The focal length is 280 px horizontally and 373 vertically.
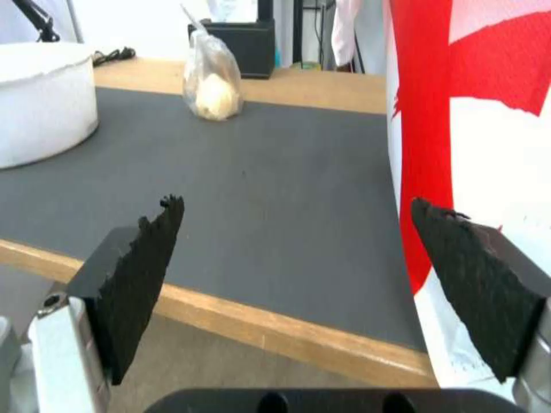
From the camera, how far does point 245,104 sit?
57.2 centimetres

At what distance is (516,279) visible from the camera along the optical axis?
7.5cm

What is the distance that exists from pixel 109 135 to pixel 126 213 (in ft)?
0.671

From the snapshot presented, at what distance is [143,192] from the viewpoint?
36.0 cm

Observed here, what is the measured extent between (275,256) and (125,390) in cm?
96.8

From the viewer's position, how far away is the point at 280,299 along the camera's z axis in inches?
9.45

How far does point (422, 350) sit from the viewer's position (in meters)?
0.203

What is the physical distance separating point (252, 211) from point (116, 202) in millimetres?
173

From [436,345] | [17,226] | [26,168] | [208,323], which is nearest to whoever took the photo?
[436,345]

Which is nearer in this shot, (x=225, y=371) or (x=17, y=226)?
(x=17, y=226)

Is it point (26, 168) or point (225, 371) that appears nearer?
point (26, 168)

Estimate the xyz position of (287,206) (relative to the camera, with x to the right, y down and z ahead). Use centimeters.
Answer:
(1.4, 0.2, 33.4)

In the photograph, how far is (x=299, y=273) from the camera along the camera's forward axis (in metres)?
0.260

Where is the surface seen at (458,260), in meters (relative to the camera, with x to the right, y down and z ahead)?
(0.063, 0.014, 0.096)

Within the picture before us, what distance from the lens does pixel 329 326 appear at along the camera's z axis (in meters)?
0.220

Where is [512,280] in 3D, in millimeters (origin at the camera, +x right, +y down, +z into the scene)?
(65, 16, 76)

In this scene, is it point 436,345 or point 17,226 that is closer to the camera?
point 436,345

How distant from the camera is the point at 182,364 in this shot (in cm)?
101.7

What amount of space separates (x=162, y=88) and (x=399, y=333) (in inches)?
25.44

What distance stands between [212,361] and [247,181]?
0.818 m

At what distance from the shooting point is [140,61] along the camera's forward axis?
859 mm

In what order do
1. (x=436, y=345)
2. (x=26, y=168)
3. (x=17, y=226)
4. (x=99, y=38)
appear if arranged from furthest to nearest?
(x=99, y=38) → (x=26, y=168) → (x=17, y=226) → (x=436, y=345)
